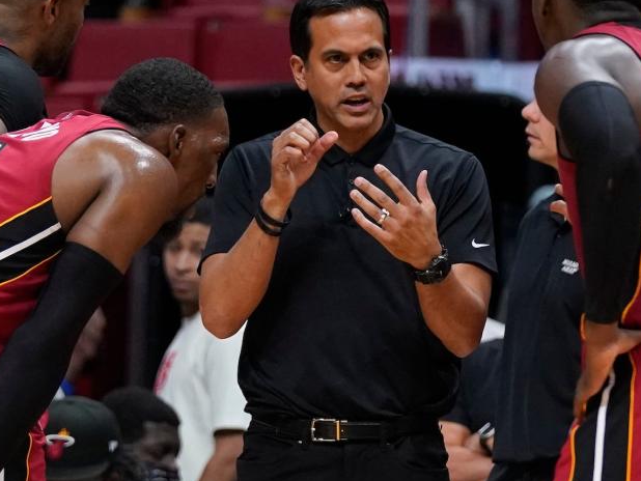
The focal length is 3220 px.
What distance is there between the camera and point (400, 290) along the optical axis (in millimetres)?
8108

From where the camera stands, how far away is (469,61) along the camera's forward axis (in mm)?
16932

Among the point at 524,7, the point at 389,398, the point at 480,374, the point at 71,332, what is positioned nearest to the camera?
the point at 71,332

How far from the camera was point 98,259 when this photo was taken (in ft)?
22.2

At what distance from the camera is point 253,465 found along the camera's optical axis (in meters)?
8.06

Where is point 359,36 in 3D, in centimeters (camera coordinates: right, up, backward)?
(10, 53, -841)

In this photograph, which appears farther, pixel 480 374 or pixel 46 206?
pixel 480 374

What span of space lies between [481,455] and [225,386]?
4.09 ft

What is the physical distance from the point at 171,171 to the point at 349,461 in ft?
3.75

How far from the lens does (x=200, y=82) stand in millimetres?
7771

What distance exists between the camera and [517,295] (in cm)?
888

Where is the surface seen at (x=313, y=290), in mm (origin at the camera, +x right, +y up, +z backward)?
(-17, -127, -8133)

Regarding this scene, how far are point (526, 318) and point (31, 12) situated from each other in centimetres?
158

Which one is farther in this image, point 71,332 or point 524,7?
point 524,7

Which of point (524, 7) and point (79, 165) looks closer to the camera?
point (79, 165)

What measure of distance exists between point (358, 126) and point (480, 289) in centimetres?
59

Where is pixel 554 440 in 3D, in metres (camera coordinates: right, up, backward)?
(0.61, -0.52, -8.43)

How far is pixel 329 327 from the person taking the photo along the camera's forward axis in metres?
8.05

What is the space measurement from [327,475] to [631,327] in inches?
56.3

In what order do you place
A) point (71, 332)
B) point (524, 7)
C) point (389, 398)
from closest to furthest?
point (71, 332) < point (389, 398) < point (524, 7)

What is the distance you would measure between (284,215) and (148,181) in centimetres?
101

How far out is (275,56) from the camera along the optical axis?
18.5 meters

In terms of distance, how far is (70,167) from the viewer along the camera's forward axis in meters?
6.92
